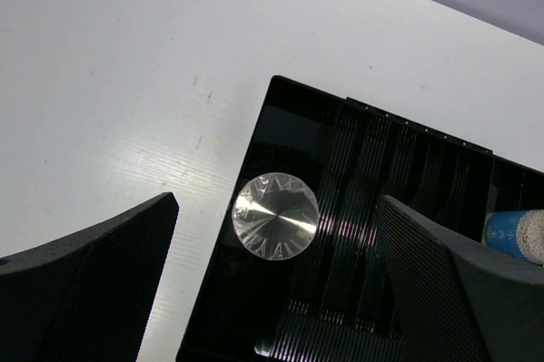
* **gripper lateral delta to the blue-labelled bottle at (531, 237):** Right 256 millimetres.
